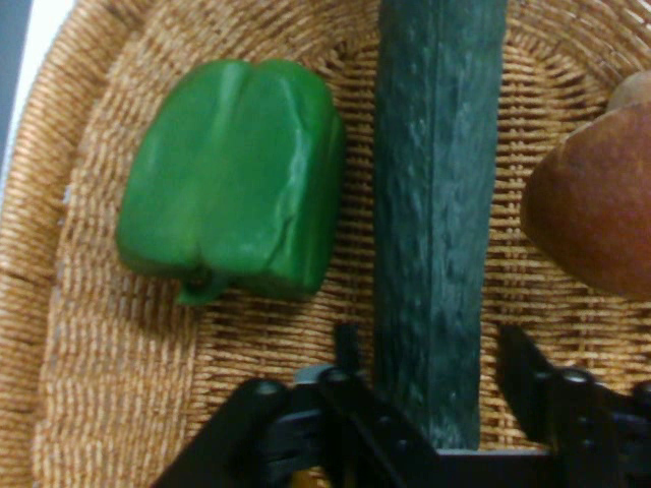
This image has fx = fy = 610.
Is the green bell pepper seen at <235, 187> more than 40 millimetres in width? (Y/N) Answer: Y
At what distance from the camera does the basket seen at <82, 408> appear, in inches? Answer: 9.3 inches
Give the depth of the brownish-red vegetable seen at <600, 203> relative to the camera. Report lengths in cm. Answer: 17.9 centimetres
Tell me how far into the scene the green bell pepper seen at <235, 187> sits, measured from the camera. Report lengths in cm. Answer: 20.5 centimetres
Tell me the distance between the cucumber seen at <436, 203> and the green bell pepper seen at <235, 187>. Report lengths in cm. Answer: 6.8 centimetres
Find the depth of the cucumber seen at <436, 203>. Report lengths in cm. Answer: 18.1 centimetres
